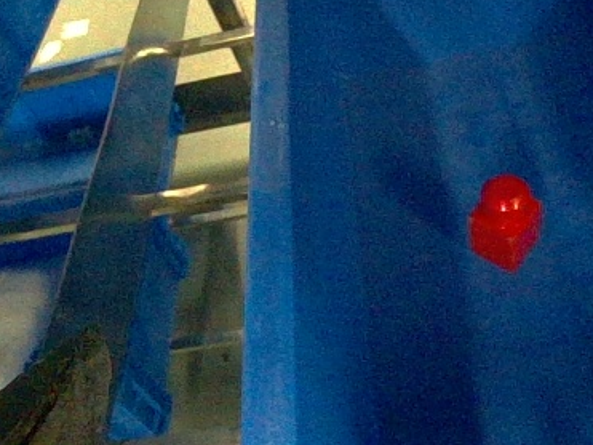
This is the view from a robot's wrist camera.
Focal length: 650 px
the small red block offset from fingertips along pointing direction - 237 millimeters
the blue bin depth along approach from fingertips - 104 millimeters
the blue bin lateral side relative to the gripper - Left
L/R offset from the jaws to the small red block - Right 93 millimeters
